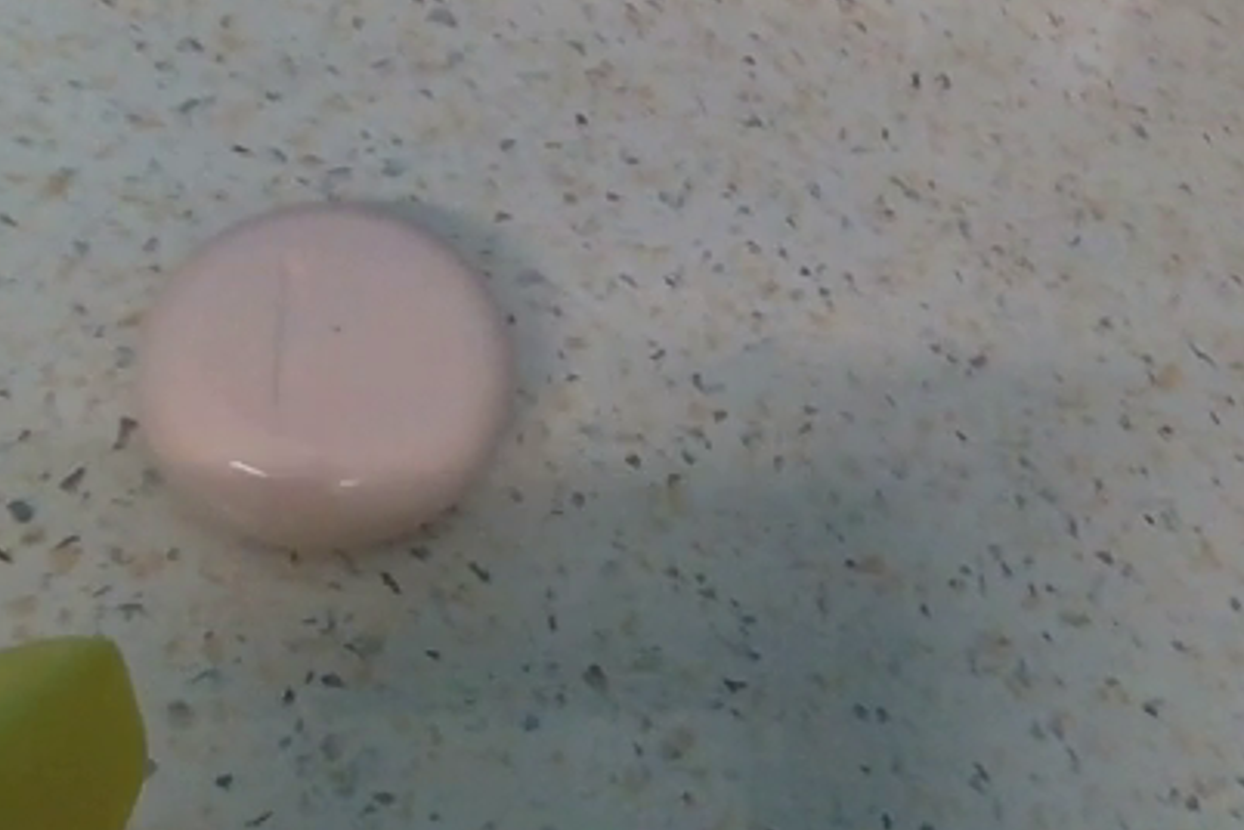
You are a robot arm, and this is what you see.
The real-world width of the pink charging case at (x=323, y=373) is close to 46 millimeters.
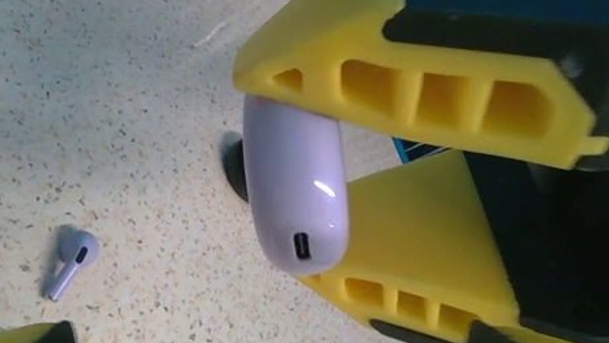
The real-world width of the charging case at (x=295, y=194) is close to 20 millimeters.
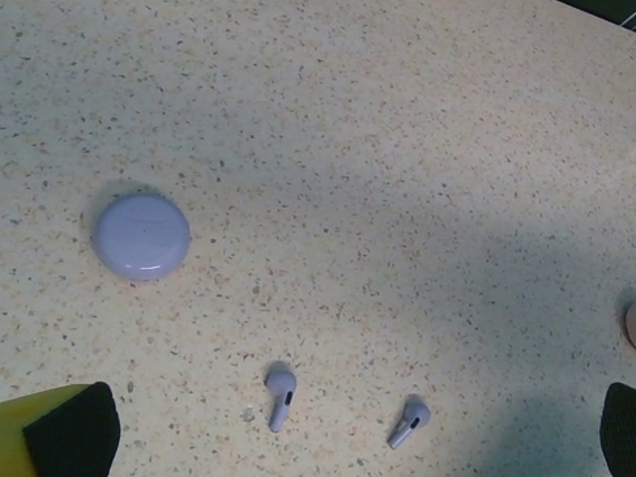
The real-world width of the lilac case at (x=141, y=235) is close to 49 millimeters.
